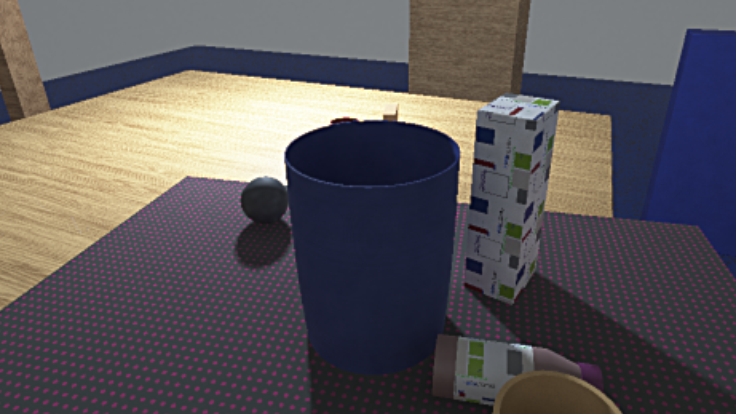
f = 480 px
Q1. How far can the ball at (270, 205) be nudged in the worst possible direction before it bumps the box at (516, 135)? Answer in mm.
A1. 226

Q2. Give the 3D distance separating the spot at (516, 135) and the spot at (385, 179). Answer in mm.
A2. 125

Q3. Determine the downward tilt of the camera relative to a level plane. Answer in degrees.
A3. 29

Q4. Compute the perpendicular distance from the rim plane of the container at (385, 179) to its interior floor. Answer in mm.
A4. 163

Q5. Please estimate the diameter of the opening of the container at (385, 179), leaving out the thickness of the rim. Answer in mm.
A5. 128

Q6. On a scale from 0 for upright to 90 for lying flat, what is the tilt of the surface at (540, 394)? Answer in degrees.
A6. 0

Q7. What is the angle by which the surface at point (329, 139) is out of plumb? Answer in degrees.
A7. 0

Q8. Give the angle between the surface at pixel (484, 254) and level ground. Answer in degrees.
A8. 90

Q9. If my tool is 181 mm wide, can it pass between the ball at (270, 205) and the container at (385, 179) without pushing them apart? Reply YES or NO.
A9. NO

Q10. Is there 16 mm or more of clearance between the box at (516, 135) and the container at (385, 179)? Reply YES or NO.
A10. YES

